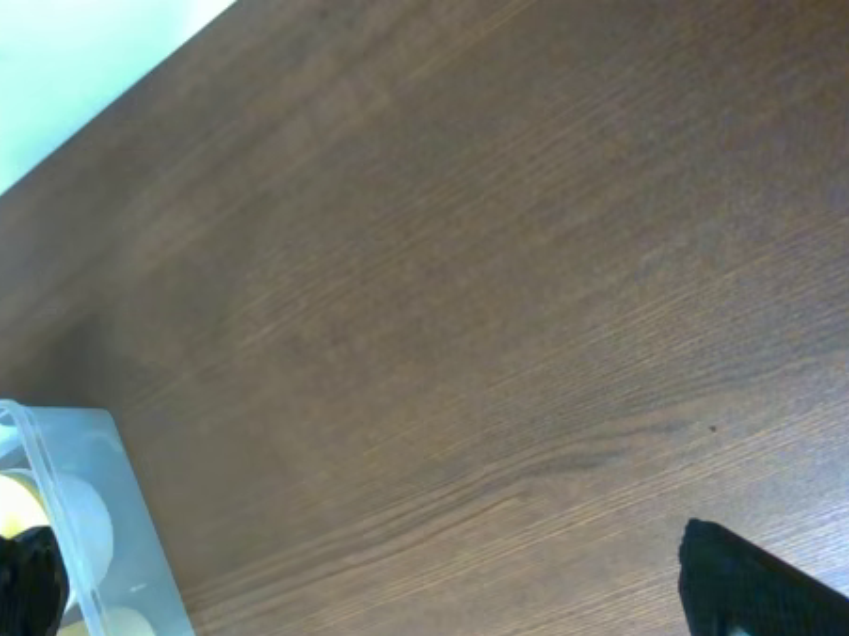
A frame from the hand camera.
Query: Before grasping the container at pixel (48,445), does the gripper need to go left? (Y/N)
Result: Y
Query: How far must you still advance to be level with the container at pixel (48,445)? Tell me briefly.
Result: Approx. 10.5 in.
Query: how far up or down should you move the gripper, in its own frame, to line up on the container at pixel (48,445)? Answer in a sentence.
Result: The gripper should go 6.4 in down.
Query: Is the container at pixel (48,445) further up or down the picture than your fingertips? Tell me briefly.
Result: In the picture, the container at pixel (48,445) appears further up.
